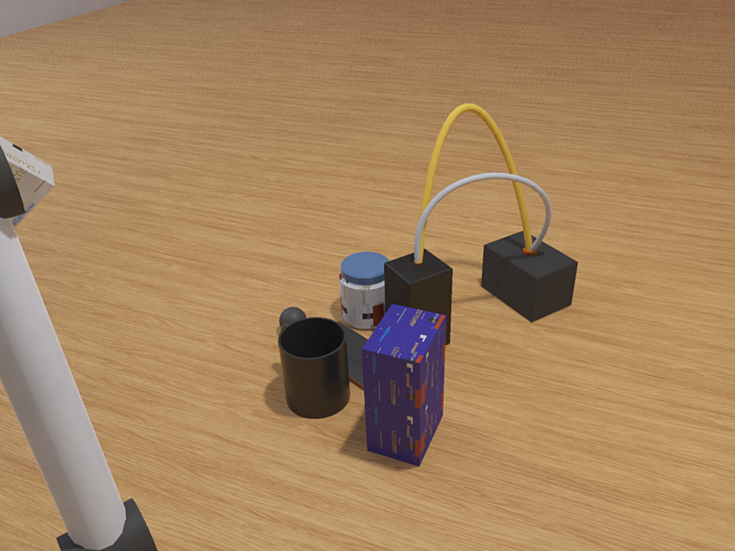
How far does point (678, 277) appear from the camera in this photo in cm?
110.9

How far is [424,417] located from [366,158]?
939 mm

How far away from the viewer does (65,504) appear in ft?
1.598

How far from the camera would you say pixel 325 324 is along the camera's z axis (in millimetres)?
882

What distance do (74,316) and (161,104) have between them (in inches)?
43.53

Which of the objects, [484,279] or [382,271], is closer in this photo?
[382,271]

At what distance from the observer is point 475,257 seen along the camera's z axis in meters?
1.186

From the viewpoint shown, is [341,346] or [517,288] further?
[517,288]

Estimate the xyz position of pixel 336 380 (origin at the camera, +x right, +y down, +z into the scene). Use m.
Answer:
(-0.039, 0.134, 0.843)

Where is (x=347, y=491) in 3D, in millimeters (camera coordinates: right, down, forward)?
(-23, 250, 763)

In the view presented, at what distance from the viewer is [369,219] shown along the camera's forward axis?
1325mm

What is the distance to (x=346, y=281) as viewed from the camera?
0.987m

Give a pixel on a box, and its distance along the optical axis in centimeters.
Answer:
(404, 382), 72.6 centimeters

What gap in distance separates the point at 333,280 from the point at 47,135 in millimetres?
1126

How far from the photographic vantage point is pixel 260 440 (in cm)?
83.5

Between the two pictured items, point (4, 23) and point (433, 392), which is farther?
point (4, 23)

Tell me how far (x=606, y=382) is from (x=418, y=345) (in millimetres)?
328

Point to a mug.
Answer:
(315,376)

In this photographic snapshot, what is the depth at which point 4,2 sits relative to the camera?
287.7 cm
